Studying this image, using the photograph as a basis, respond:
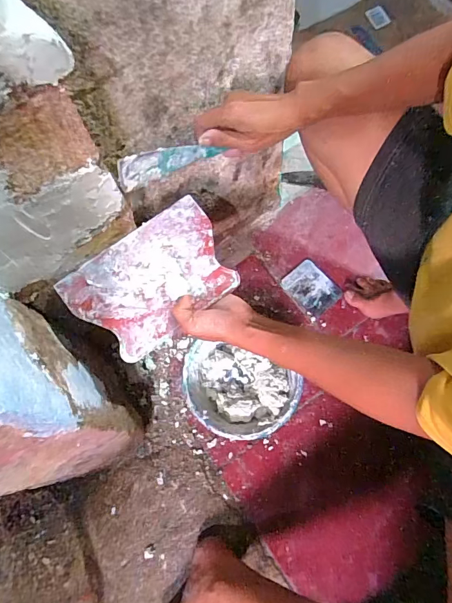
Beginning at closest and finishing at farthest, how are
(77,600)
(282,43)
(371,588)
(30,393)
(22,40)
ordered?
(22,40), (30,393), (282,43), (371,588), (77,600)

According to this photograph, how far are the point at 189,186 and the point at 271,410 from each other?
1.240 feet

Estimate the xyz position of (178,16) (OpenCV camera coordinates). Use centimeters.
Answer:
(-4.4, -27.3, 40.6)

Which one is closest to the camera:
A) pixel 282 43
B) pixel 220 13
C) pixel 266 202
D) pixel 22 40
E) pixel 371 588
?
pixel 22 40

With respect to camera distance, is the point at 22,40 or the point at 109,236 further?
the point at 109,236

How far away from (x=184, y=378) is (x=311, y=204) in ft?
1.497

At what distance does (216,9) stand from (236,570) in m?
0.682

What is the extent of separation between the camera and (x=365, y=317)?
2.396 ft

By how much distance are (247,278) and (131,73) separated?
43.4 cm

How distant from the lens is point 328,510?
62.8 centimetres

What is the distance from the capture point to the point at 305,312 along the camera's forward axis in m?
0.759

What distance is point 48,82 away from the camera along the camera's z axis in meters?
0.328

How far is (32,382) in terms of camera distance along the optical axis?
1.248ft

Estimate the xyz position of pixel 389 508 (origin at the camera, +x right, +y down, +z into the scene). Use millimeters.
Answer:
(265, 334, 607)

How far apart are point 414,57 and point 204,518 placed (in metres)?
0.697

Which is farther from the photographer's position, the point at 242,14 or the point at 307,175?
the point at 307,175

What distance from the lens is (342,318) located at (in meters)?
0.742

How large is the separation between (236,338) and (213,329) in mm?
30

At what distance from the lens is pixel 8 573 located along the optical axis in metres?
0.694

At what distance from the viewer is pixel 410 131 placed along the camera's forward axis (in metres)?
0.482

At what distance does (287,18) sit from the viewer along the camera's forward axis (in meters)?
0.489

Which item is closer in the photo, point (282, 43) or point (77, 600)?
point (282, 43)

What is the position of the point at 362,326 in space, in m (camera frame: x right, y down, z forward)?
(0.258, 0.048, 0.735)
